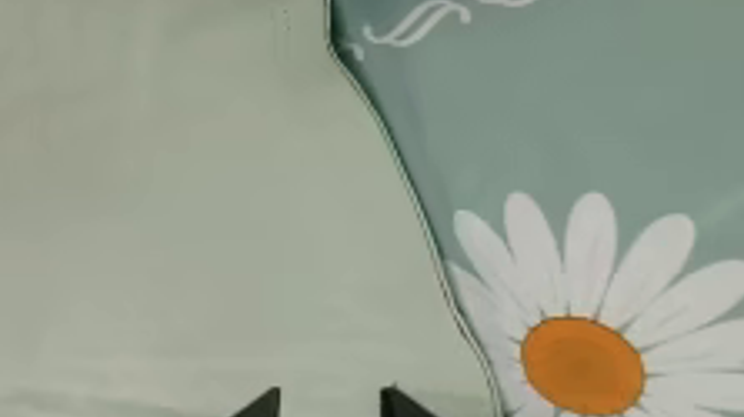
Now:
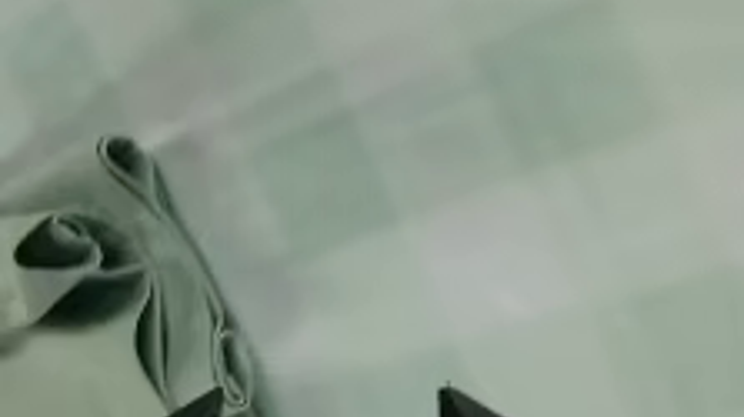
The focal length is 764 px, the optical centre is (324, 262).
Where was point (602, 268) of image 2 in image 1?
out of view
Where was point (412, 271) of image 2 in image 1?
out of view
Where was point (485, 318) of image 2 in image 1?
out of view
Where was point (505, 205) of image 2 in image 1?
out of view
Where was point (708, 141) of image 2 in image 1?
out of view
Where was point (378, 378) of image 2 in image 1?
out of view
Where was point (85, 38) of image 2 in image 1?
out of view
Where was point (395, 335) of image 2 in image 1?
out of view
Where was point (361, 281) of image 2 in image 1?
out of view
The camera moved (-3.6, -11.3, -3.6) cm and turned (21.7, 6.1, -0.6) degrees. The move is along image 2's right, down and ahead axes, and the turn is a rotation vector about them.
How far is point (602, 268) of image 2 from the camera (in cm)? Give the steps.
In image 1: out of view, so can't triangulate
Estimated depth ≈ 21.6 cm
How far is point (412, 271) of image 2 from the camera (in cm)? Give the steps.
In image 1: out of view, so can't triangulate
Estimated depth ≈ 23.9 cm
